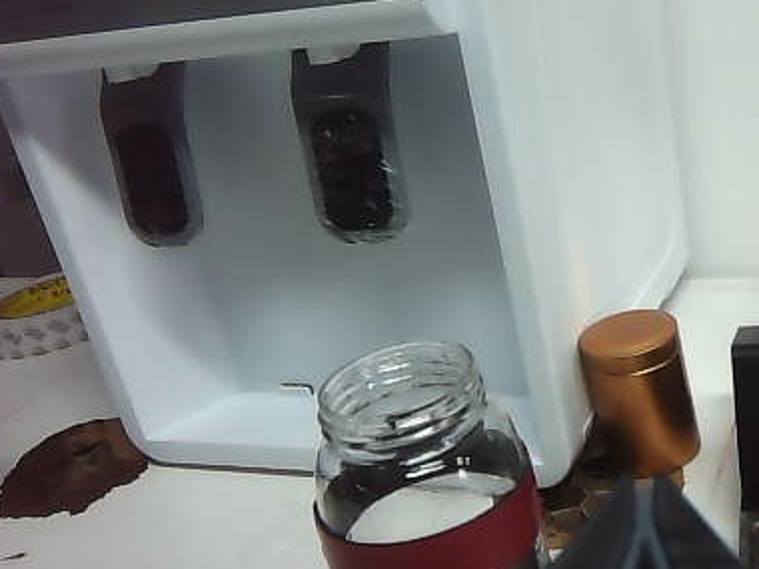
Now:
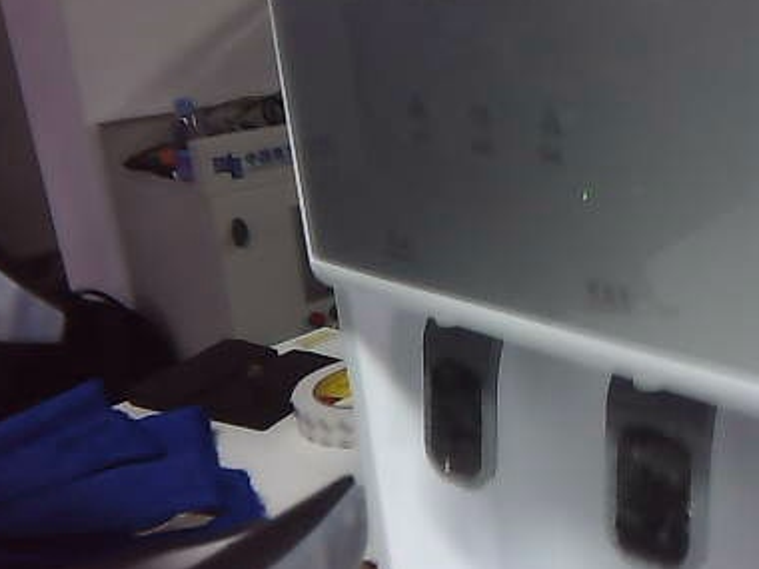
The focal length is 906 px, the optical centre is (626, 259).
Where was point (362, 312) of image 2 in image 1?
[29, 103]
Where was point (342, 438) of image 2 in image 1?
[35, 345]
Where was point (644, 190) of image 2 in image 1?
out of view
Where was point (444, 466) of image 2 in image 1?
[151, 233]
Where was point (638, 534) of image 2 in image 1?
[346, 211]
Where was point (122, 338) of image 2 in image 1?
out of view
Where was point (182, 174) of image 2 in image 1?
out of view
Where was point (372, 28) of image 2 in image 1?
out of view
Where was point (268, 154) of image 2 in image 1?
out of view
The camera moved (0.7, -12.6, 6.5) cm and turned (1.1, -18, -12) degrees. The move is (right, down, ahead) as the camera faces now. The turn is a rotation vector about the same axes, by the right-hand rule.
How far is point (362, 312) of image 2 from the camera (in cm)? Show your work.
In image 1: (29, 103)
Lens distortion: small
Corrected for the turn = (29, 103) rotated by (-1.1, 18, 12) degrees = (412, 62)
Disparity in y = 62 − 312 = -250 px
Pixels from centre = 62 − 259 = -197 px
Depth = (focal length × move down − pixels from centre × move ahead) ÷ disparity = (906 × (-12.6) − (-197) × 6.5) ÷ (-250) = (-11415.6 − (-1280.5)) ÷ (-250) = -10135.1 ÷ (-250) = 40.5 cm
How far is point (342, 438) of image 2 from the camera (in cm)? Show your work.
In image 1: (35, 345)
Lens distortion: small
Corrected for the turn = (35, 345) rotated by (-1.1, 18, 12) degrees = (374, 269)
Disparity in y = 269 − 438 = -169 px
Pixels from centre = 269 − 259 = 10 px
Depth = (focal length × move down − pixels from centre × move ahead) ÷ disparity = (906 × (-12.6) − 10 × 6.5) ÷ (-169) = (-11415.6 − 65) ÷ (-169) = -11480.6 ÷ (-169) = 67.9 cm
